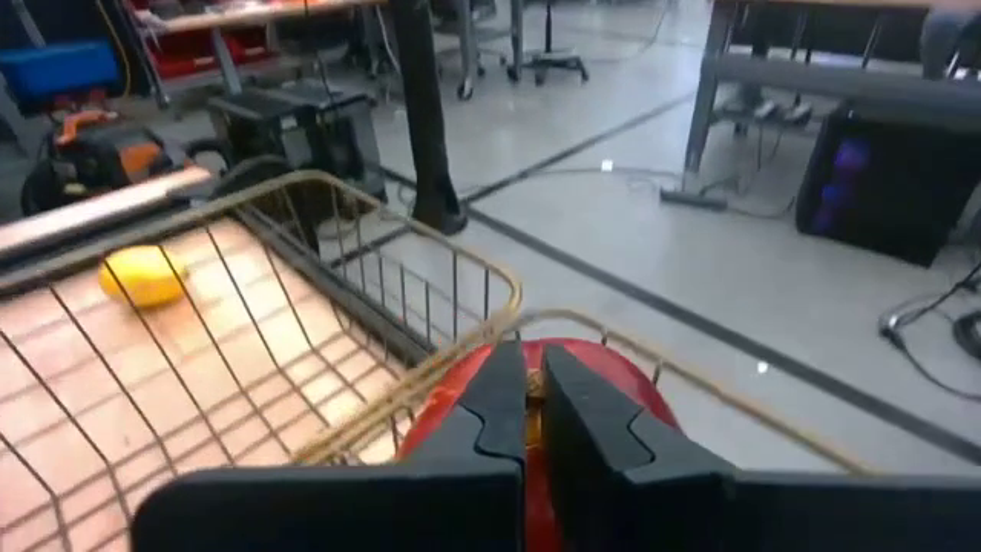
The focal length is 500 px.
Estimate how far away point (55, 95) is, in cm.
316.9
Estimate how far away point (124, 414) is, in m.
0.343
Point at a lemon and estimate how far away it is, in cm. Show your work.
Position in the image: (144, 273)
Edge pixels: (142, 246), (142, 307)
Span in the image = 307 - 246 = 61 px
True span ≈ 5.4 cm
Depth = focal length × true span / span in the image = 500 × 5.4 / 61 = 44.3 cm
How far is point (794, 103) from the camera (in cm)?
233.9
